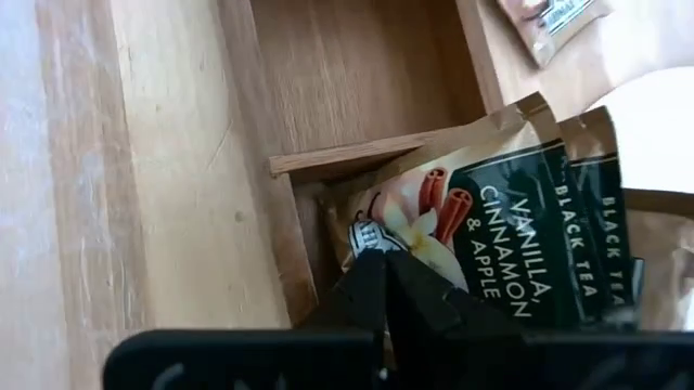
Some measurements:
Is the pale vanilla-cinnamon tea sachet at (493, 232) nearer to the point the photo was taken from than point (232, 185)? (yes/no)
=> Yes
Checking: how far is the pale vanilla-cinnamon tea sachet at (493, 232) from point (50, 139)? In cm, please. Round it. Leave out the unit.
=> 15
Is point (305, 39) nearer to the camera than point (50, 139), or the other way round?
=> point (50, 139)
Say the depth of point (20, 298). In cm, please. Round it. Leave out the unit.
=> 11
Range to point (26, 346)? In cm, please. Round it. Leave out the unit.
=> 11
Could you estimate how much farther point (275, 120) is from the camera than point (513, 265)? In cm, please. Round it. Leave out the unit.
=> 4
